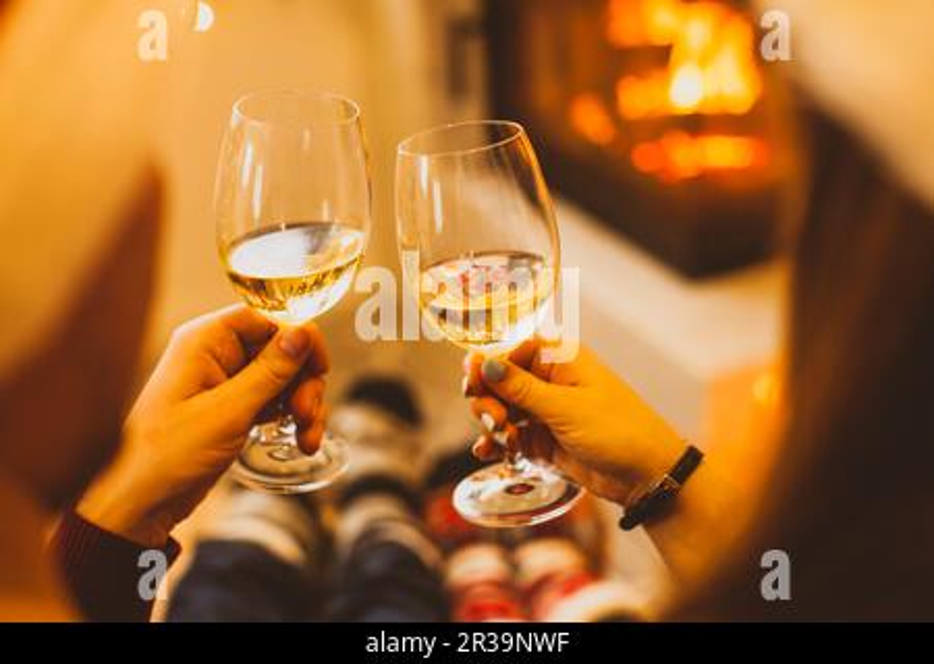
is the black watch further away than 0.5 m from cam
yes
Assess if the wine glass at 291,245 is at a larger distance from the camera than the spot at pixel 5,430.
yes
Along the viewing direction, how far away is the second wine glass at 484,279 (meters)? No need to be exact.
0.91 m
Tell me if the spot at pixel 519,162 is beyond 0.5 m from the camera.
yes
